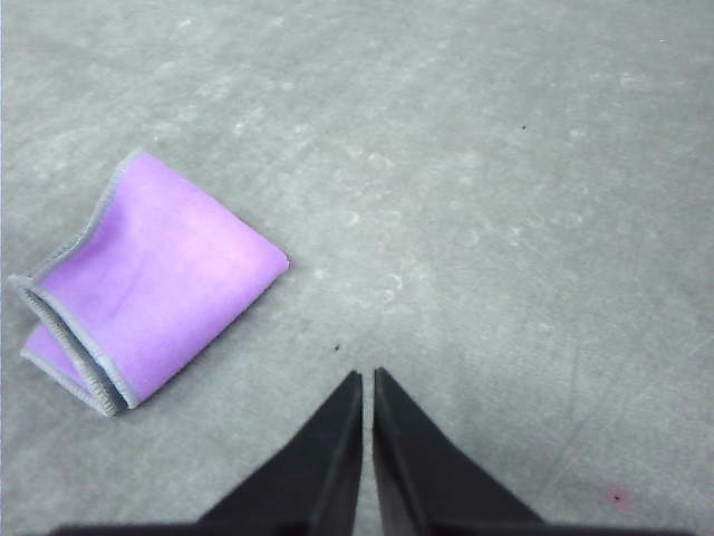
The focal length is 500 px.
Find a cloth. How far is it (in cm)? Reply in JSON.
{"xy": [162, 268], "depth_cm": 32.1}
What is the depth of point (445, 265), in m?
0.325
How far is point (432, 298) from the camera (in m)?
0.310
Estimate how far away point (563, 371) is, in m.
0.276
